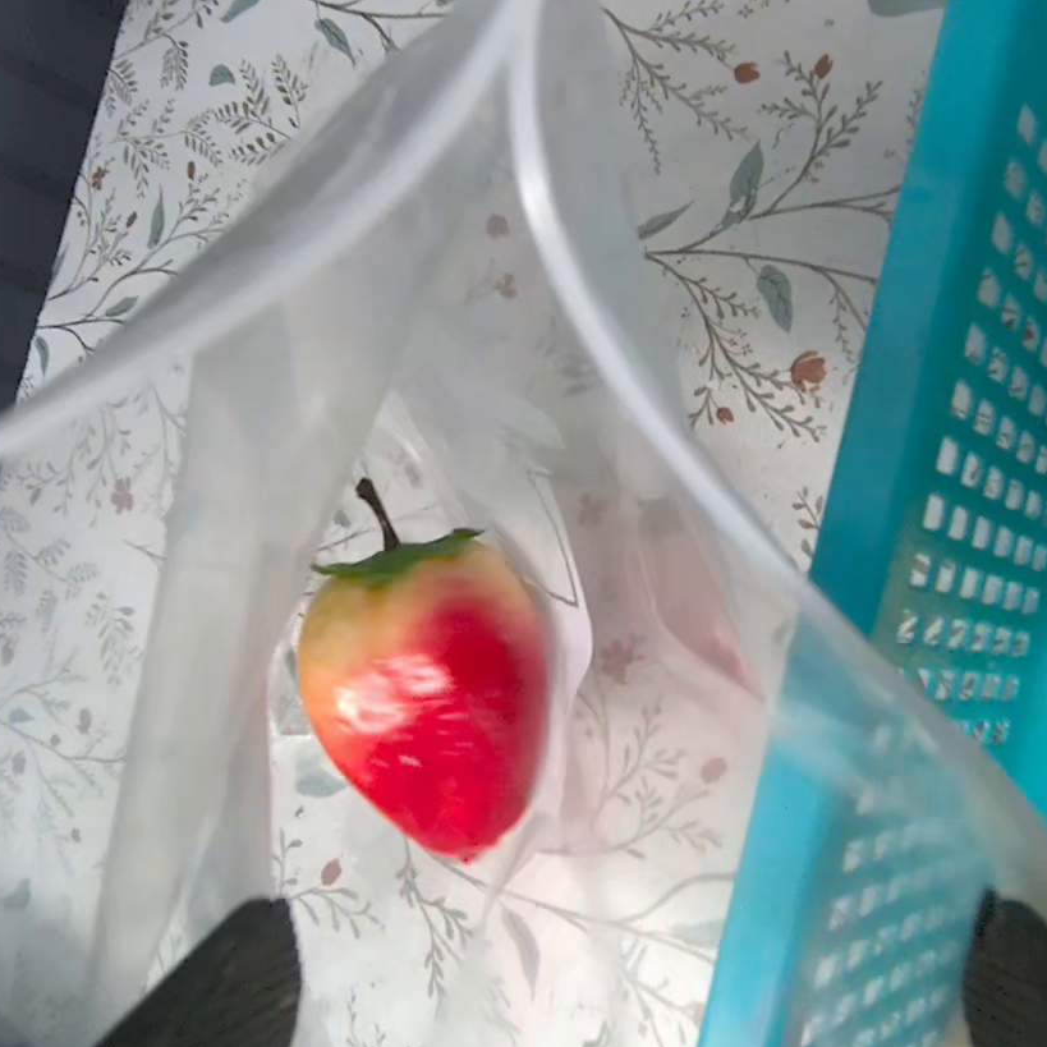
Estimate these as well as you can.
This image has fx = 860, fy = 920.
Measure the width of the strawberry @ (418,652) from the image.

0.064 metres

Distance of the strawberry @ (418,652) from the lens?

0.201 metres

